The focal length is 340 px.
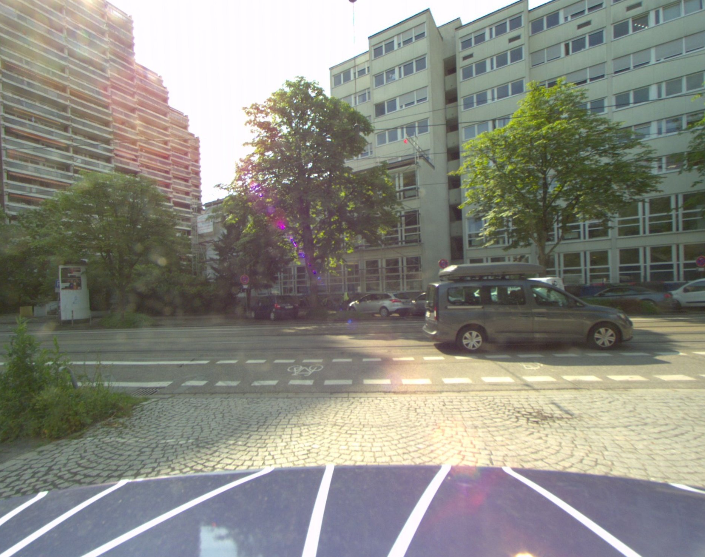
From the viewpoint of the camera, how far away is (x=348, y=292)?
2801 centimetres

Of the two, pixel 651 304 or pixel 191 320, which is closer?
pixel 651 304

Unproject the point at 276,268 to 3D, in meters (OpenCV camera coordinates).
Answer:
(-6.08, -0.79, 26.92)

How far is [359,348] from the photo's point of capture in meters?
9.22

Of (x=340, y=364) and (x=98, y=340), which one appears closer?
(x=340, y=364)

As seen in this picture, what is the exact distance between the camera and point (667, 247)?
28833 mm

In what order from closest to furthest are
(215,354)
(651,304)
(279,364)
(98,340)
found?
1. (279,364)
2. (215,354)
3. (98,340)
4. (651,304)

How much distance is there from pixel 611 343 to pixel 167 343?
13757mm

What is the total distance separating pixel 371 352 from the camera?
344 inches

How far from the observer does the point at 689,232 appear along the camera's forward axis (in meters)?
26.5

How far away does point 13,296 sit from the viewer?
34659mm

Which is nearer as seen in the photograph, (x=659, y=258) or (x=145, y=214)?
(x=145, y=214)

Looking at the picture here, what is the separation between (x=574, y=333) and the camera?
755 centimetres

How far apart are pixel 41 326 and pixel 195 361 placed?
21.0 metres

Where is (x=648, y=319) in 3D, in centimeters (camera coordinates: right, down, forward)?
(1104, 157, 1361)

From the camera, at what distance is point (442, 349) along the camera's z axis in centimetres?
760

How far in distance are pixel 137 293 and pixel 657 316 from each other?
31.6m

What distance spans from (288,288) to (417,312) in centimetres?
2683

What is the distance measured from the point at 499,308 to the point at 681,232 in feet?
93.0

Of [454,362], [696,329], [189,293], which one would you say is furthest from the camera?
[189,293]

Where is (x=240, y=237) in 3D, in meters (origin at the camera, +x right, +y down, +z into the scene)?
(-8.04, -2.87, 24.10)

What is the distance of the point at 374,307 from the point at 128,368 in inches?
514

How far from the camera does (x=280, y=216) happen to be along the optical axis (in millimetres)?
17543
